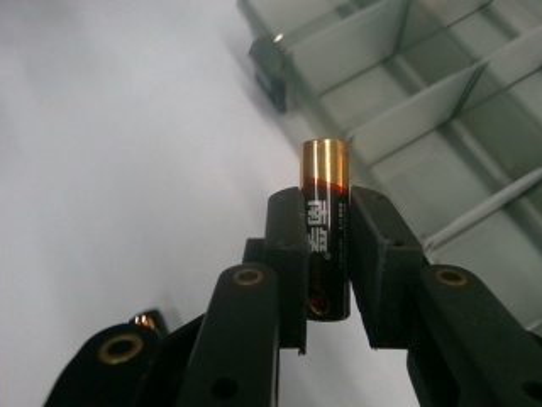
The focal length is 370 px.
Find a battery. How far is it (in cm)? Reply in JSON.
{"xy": [324, 155], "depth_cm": 9.3}
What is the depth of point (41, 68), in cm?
22.5
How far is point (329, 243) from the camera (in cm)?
8.9
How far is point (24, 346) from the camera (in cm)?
17.0
